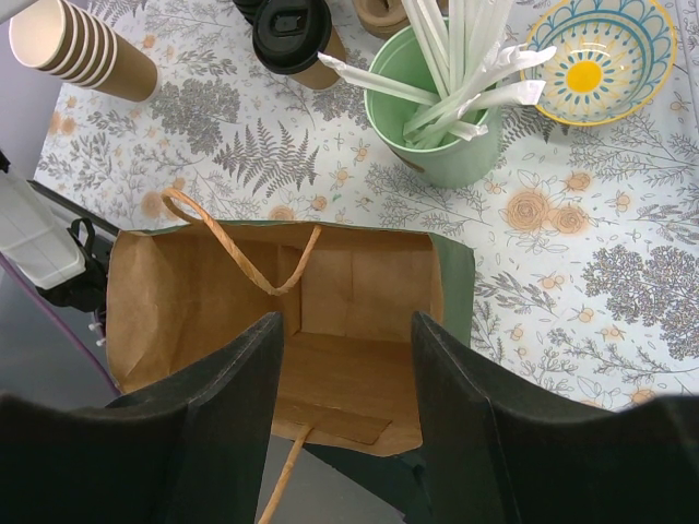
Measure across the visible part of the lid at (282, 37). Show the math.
Real size ≈ 8.0 cm
Edges: (253, 37), (329, 37)
Size in pixels = 329 - 253 = 76 px
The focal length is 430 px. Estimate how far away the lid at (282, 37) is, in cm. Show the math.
Depth = focal length × real size / size in pixels = 430 × 8.0 / 76 = 45.3 cm
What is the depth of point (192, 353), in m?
0.349
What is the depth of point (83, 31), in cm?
48.6
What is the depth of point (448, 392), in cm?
9.1
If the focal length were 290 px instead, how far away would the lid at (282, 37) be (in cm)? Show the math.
Depth = focal length × real size / size in pixels = 290 × 8.0 / 76 = 30.5 cm
